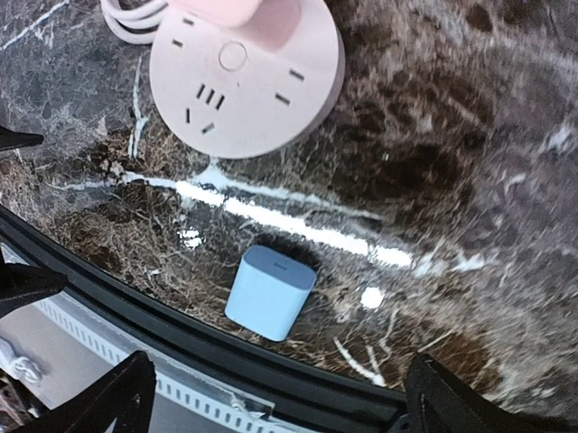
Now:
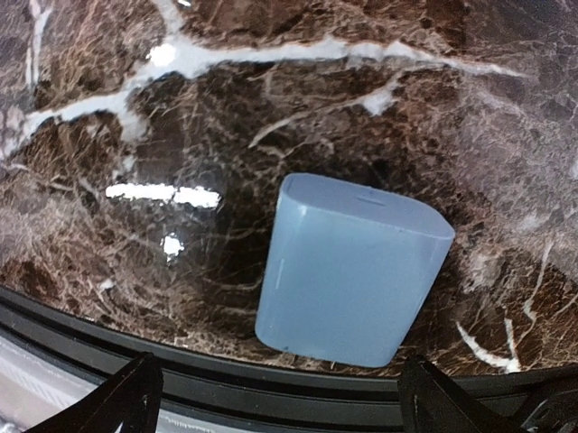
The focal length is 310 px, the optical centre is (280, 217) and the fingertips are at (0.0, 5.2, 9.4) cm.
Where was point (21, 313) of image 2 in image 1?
[86, 276]
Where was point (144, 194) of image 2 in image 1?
[187, 234]
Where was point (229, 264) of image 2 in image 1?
[222, 277]
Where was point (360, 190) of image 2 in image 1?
[281, 259]
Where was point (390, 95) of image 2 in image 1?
[304, 219]
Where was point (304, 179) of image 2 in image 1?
[257, 249]
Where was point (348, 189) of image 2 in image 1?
[274, 258]
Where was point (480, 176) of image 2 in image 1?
[348, 265]
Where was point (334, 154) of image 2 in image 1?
[275, 240]
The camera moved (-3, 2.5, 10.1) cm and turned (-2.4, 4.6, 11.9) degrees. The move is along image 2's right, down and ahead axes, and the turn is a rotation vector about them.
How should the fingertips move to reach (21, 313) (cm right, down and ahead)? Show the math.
In image 1: (86, 276)
Lens distortion: too large to triangulate
Estimated depth ≈ 14.2 cm
Right of the camera ≈ -16.4 cm
Down from the camera ≈ 6.1 cm
Offset = (right, down, depth) - fingertips = (-16.4, 6.1, 14.2) - (0.0, 5.2, 9.4) = (-16.4, 0.9, 4.8) cm
Between the fingers? no
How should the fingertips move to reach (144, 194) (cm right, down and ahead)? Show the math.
In image 1: (187, 234)
Lens distortion: too large to triangulate
Estimated depth ≈ 9.6 cm
Right of the camera ≈ -4.5 cm
Down from the camera ≈ -0.8 cm
Offset = (right, down, depth) - fingertips = (-4.5, -0.8, 9.6) - (0.0, 5.2, 9.4) = (-4.5, -6.0, 0.2) cm
Between the fingers? no
